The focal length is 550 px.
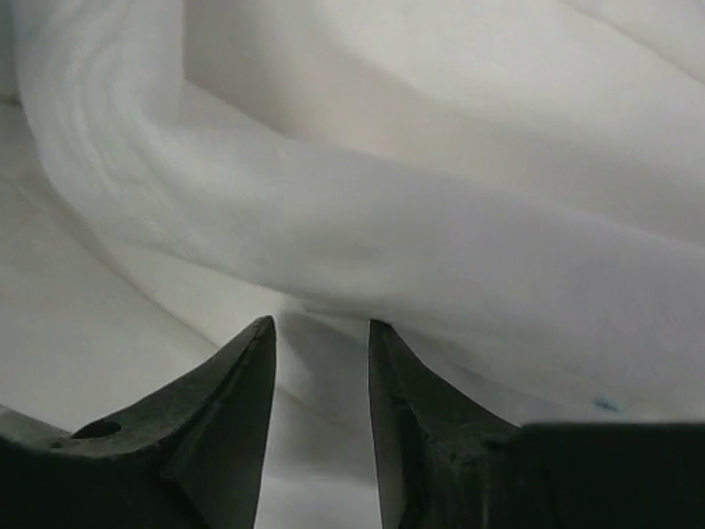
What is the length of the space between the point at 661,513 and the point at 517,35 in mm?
119

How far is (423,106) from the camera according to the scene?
0.448 feet

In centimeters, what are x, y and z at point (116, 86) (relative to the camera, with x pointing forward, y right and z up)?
(10.5, -4.6, 3.5)

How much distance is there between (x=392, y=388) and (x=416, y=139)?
0.069 metres

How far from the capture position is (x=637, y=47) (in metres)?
0.122

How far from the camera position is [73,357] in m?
0.171

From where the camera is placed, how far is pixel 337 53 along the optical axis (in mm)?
139

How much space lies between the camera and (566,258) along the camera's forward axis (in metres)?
0.121

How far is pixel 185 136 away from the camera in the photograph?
0.352 ft

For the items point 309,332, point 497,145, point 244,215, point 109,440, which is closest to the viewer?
point 109,440

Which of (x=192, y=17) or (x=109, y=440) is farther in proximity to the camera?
(x=192, y=17)

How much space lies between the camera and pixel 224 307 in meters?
0.165

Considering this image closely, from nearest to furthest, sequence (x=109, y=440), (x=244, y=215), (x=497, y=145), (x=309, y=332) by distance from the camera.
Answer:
(x=109, y=440)
(x=244, y=215)
(x=497, y=145)
(x=309, y=332)

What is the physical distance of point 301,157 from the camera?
0.116 metres

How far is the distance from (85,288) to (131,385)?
0.114 ft

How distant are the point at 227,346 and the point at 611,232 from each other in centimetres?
8.9

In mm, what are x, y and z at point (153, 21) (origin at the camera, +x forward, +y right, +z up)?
(106, -39, 48)

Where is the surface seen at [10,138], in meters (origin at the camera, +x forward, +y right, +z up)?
(0.171, -0.110, 0.041)

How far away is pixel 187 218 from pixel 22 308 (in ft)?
0.274

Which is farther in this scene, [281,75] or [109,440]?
[281,75]

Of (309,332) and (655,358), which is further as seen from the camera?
(309,332)

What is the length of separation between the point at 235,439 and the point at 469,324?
5.9 centimetres

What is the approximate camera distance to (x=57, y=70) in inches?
4.28
